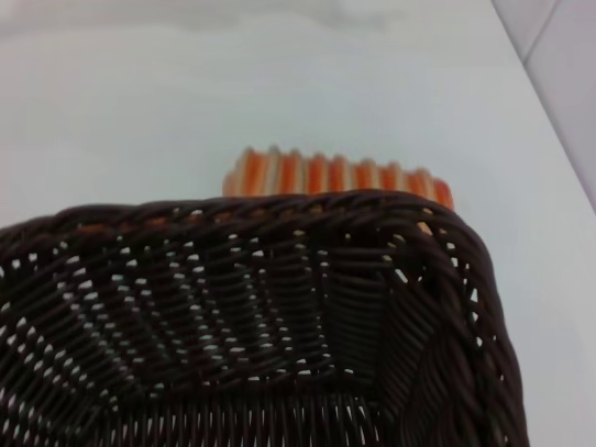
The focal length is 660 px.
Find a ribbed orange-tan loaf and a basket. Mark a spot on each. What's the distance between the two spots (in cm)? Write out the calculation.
Ribbed orange-tan loaf: at (268, 172), depth ≈ 38.5 cm
Basket: at (282, 359), depth ≈ 32.8 cm
Gap across the image ≈ 10.1 cm
Depth gap = 38.5 - 32.8 = 5.7 cm
Straight-line distance = sqrt(gap across the image^2 + depth gap^2) = sqrt(10.1^2 + 5.7^2) = 11.6 cm
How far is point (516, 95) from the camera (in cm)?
56.6
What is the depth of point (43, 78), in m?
0.456
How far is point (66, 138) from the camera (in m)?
0.427
